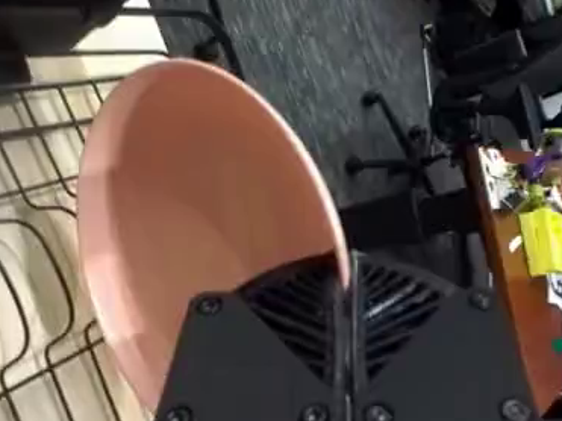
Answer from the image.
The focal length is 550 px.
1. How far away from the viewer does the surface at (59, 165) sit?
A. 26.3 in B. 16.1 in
B
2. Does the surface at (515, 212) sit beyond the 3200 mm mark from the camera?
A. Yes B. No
B
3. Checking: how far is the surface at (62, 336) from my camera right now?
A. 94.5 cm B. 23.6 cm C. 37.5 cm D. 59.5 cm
C
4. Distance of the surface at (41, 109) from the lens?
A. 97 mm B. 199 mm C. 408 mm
C
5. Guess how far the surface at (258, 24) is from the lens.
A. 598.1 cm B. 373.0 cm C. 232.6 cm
C
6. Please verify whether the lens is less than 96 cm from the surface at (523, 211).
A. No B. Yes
A
